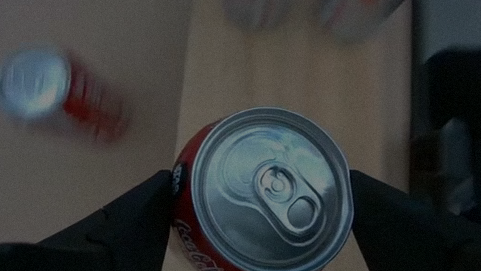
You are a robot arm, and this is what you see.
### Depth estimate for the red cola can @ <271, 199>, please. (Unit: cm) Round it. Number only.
9

